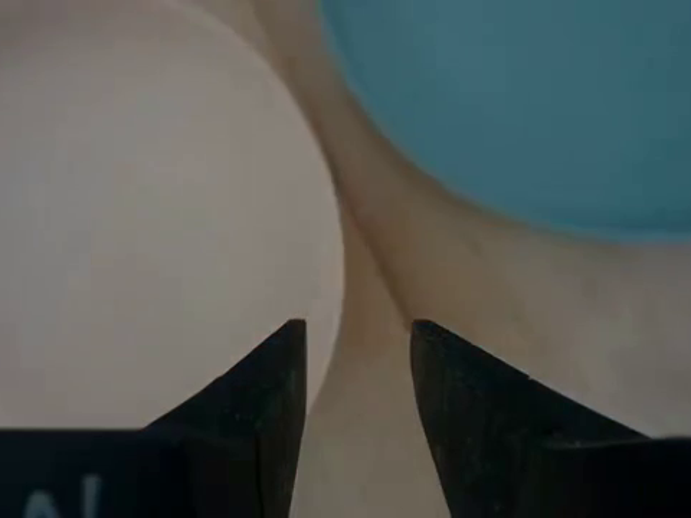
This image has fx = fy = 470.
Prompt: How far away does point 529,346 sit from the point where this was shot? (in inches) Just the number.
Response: 5.5

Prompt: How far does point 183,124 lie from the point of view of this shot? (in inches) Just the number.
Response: 6.0

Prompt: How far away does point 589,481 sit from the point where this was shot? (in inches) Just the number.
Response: 1.9

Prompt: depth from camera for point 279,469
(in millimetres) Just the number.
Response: 73

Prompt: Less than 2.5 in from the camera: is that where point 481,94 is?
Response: no

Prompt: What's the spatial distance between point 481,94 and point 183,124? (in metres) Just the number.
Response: 0.094

